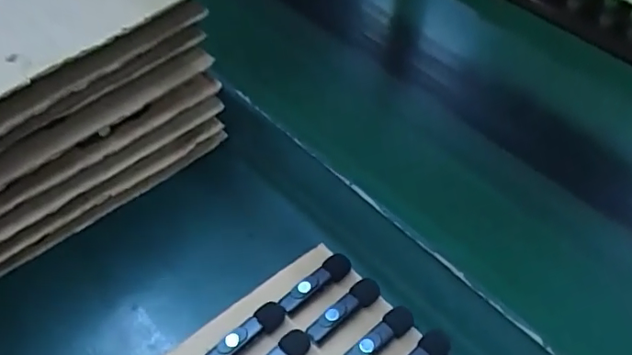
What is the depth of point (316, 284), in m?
0.39
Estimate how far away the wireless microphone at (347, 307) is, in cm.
38.7
